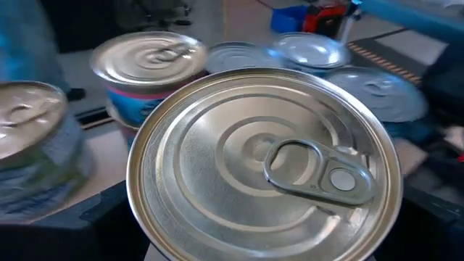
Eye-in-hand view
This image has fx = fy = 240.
Prompt: If air were blown at the shiny round tin at column 146, row 62 from the outside inward toward the photo's middle, which way would the shiny round tin at column 146, row 62 be pushed, right or left?
Response: right

Prompt: Hit the silver pull-tab lid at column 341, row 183 sideways toward the farthest side edge of the frame. Which way is that, right or left?
Response: left

